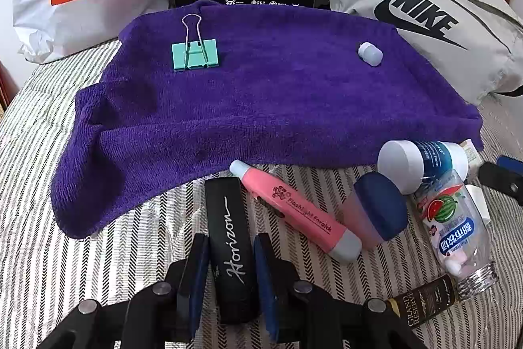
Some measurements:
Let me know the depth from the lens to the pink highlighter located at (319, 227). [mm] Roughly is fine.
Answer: approx. 121 mm
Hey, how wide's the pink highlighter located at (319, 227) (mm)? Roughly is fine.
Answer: approx. 16 mm
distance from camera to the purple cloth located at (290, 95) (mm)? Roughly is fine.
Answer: approx. 188 mm
